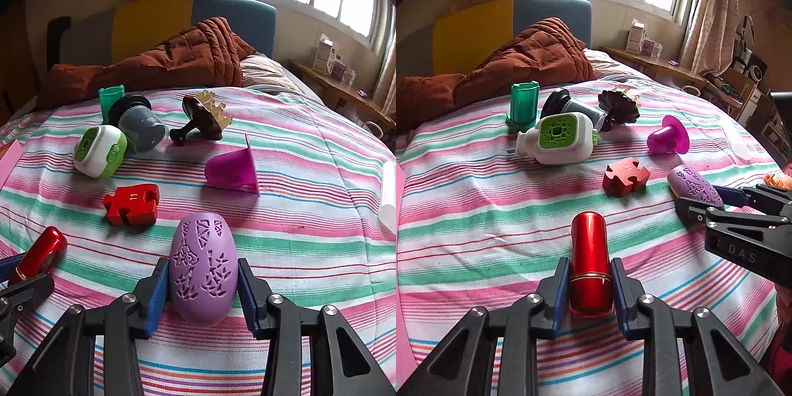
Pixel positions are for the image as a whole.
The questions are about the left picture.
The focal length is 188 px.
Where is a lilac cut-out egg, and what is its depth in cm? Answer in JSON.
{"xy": [203, 267], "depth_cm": 10.0}
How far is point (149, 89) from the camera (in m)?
0.302
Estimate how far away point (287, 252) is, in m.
0.138
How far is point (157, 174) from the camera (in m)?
0.179
